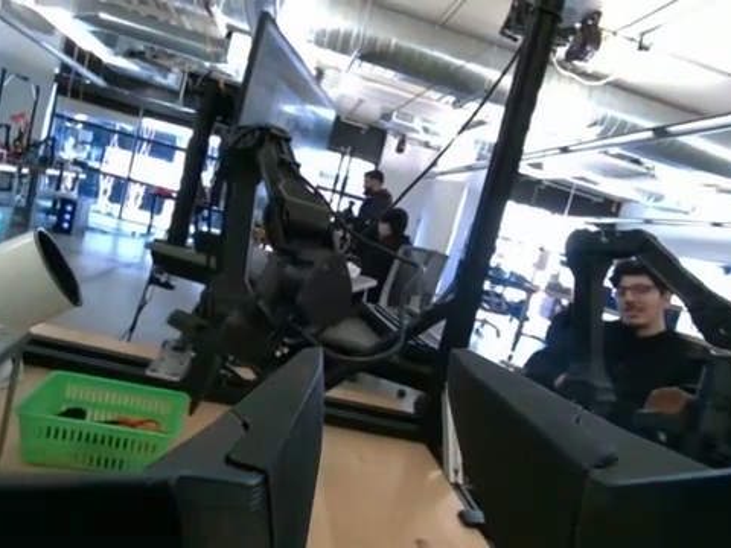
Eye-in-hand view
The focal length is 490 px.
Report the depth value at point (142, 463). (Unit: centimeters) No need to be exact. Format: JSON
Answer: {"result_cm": 48}
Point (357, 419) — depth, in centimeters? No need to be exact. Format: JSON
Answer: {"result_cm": 76}
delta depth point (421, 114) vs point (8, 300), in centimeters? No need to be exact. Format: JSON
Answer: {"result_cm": 467}
